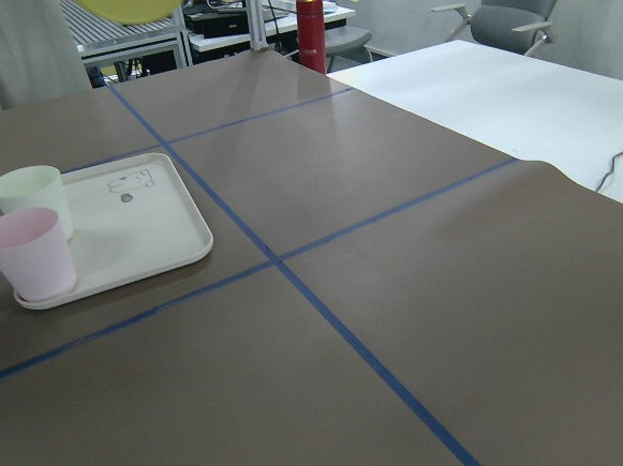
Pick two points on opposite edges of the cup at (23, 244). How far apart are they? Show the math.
Physical span ~ 10.0 cm
Edge pixels: (12, 211), (42, 300)
Span in the image = sqrt((42 - 12)**2 + (300 - 211)**2) = 94 px
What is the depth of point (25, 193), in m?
0.600
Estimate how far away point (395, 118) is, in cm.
86.7
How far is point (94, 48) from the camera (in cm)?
164.2
